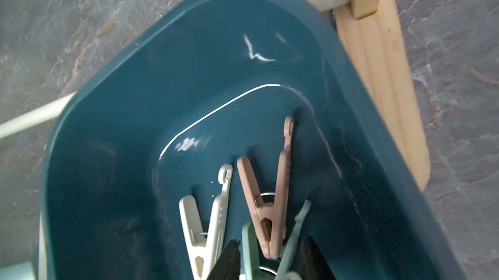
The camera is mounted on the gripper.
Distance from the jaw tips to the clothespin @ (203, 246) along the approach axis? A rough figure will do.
about 1 in

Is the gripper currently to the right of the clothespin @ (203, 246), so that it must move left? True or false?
true

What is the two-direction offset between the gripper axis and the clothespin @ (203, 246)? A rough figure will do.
left: 2 in / down: 1 in

